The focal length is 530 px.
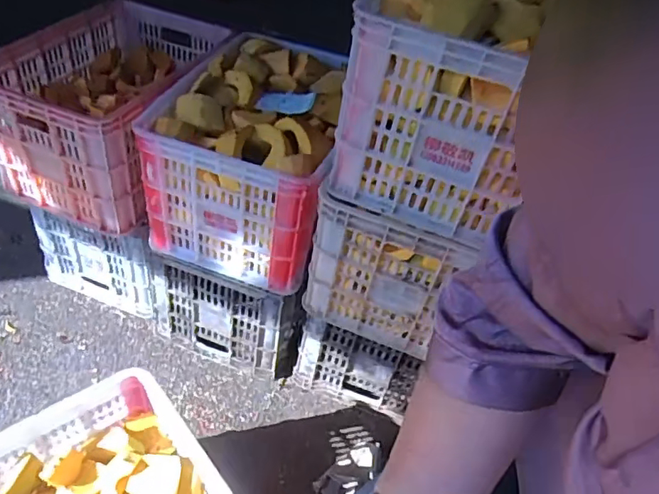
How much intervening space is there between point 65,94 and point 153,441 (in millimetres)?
788

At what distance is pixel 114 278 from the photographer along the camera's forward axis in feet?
4.265

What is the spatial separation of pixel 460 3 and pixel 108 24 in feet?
3.193

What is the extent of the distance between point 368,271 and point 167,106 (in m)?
0.525

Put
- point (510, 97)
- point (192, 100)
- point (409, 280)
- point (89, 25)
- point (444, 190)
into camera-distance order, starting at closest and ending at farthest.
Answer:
point (510, 97) → point (444, 190) → point (409, 280) → point (192, 100) → point (89, 25)

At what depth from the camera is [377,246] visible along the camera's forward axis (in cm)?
88.7

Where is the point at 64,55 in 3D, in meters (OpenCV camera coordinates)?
(-0.626, -0.449, 1.226)

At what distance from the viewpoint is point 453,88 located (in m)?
0.698

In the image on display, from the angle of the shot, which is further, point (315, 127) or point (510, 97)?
point (315, 127)

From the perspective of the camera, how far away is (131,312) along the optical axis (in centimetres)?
134.2

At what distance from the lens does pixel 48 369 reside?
1201 millimetres

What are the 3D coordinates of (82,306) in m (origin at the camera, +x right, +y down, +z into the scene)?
(-0.666, 0.161, 1.361)

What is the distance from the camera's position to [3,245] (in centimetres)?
147.3

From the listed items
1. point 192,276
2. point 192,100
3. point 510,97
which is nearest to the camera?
point 510,97

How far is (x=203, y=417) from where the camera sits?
1172 mm

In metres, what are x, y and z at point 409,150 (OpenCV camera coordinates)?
(0.112, -0.137, 0.779)

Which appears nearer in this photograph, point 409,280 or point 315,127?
point 409,280

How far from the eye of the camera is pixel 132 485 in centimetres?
82.5

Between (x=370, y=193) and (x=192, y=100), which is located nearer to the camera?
(x=370, y=193)

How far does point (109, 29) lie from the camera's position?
1.309 meters

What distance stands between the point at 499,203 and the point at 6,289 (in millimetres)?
1282

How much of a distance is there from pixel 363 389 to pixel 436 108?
0.707 meters

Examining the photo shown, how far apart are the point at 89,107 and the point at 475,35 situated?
2.684ft
